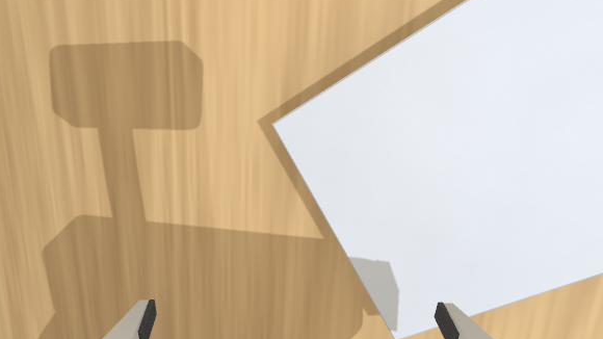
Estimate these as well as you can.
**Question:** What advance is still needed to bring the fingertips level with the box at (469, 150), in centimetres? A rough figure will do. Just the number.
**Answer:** 4

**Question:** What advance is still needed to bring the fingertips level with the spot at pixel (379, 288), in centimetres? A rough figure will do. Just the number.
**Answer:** 4

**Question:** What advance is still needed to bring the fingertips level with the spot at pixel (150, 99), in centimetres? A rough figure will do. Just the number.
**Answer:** 12

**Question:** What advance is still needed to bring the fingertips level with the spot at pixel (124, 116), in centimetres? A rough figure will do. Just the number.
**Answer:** 12

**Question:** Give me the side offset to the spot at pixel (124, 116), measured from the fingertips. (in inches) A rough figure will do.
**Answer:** left by 3

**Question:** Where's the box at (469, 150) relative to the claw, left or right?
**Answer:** right

